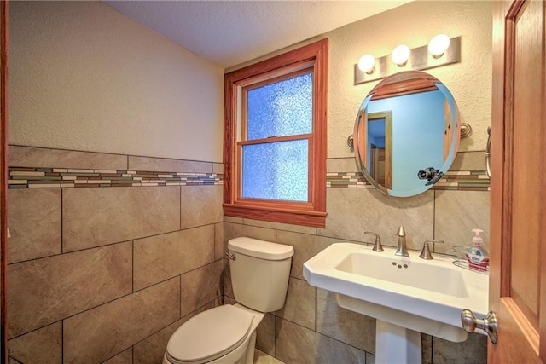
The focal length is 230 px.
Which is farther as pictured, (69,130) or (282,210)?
(282,210)

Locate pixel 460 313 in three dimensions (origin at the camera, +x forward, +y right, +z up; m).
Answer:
(0.70, 0.57, -0.40)

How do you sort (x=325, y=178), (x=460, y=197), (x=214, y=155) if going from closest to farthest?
(x=460, y=197), (x=325, y=178), (x=214, y=155)

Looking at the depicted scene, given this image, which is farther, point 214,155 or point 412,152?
point 214,155

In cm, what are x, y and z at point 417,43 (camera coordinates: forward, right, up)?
(117, 74, 71)

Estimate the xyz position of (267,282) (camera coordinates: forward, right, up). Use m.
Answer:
(1.44, -0.04, -0.64)

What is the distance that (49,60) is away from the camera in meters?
1.05

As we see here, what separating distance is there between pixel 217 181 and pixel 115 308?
1016 millimetres

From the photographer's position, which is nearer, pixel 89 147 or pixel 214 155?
pixel 89 147

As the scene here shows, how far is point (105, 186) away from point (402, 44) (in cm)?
175

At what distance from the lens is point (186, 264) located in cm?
161

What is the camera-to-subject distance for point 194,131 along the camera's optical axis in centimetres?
167

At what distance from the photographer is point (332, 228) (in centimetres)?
140

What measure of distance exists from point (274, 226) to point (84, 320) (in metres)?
1.15

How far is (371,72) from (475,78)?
0.46m

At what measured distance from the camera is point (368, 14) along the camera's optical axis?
4.15ft

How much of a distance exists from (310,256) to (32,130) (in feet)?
5.13

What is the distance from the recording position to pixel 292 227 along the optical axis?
156 centimetres

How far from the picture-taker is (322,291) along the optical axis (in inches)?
55.9

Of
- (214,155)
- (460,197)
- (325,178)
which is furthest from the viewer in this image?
(214,155)

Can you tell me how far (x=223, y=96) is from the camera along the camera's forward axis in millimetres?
1907

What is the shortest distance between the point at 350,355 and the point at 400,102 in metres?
1.45

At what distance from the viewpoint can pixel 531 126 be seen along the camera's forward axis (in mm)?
422
